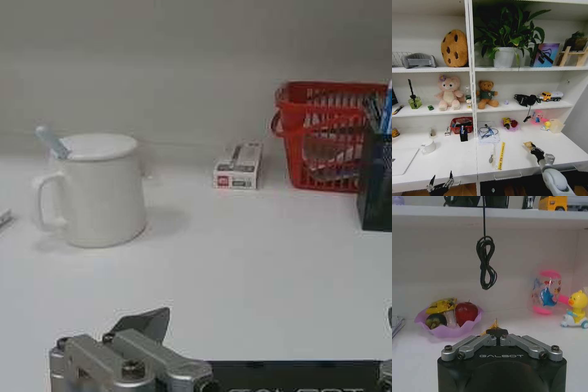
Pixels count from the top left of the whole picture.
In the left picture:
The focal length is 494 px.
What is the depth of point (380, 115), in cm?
55.2
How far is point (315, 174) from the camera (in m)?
0.638
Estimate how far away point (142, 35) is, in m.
0.766
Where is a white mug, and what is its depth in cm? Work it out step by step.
Pixel: (95, 190)
Edges: (85, 248), (96, 132)
Size in pixels = √((96 - 85)² + (248 - 132)²) = 117 px
Real size ≈ 11.9 cm
Distance = focal length · real size / size in pixels = 494 · 11.9 / 117 = 50.2 cm
